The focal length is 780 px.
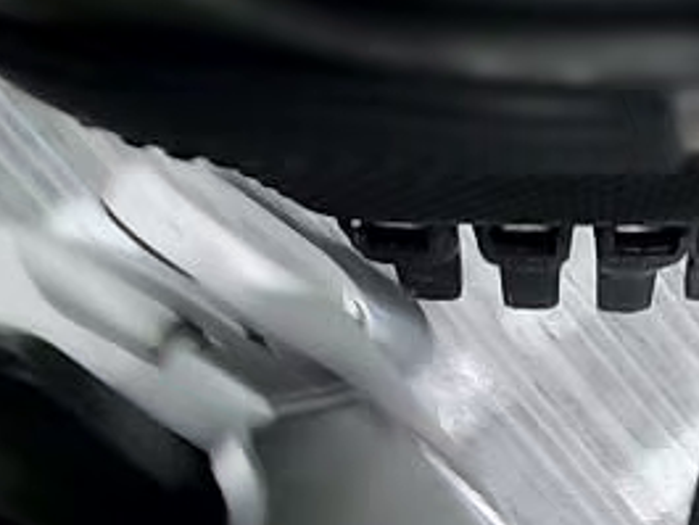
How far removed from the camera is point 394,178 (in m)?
0.069

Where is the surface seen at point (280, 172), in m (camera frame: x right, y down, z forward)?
(-0.005, -0.007, 0.071)

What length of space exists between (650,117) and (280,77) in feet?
0.078

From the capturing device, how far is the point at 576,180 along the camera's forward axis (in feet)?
0.212

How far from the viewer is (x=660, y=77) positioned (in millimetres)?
48

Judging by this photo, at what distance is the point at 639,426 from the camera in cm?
56.9

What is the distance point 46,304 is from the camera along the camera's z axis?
208 millimetres

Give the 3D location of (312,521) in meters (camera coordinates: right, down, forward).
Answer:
(-0.010, 0.065, 0.202)

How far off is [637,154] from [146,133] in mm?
37

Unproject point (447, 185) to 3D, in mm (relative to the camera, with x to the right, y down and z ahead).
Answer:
(8, -7, 72)

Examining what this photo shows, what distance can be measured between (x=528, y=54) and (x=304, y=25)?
0.013 metres

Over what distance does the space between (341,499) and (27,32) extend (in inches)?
4.71

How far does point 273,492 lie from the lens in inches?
8.41

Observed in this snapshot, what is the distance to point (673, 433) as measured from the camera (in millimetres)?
563

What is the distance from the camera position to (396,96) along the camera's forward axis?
0.054 metres

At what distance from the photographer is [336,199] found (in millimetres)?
78
